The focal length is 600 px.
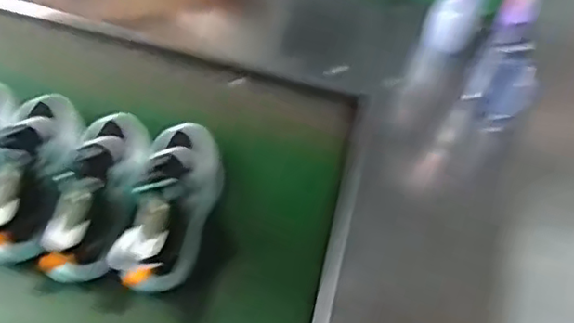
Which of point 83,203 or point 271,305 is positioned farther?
point 271,305

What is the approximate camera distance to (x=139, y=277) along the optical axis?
0.656 m

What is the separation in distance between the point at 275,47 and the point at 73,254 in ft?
2.302

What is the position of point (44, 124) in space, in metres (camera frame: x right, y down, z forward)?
(-0.320, -0.048, 0.788)

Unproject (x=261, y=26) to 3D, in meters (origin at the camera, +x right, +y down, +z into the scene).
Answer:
(-0.053, -0.280, 1.239)

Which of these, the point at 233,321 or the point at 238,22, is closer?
the point at 233,321

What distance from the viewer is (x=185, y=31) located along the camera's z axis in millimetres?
1224

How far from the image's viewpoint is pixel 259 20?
123.6cm

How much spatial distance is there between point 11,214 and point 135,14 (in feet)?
2.039

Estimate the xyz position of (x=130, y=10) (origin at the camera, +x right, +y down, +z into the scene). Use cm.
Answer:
(-30.8, -29.7, 117.6)

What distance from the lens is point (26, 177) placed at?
69.7 centimetres

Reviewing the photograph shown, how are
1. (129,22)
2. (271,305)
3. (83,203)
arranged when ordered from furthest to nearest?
1. (129,22)
2. (271,305)
3. (83,203)

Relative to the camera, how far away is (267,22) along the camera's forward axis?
1.238m

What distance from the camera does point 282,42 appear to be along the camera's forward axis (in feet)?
4.077

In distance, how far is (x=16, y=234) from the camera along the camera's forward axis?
68.9 cm

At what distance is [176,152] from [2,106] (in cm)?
25.1

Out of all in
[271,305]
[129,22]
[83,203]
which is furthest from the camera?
[129,22]

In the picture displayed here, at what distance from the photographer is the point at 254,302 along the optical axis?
752 mm

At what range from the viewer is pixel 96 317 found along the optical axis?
0.715m

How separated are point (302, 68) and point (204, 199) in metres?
0.553

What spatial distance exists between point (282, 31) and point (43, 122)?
0.592 meters

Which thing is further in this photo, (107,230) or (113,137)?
(113,137)

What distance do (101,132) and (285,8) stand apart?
1.846ft
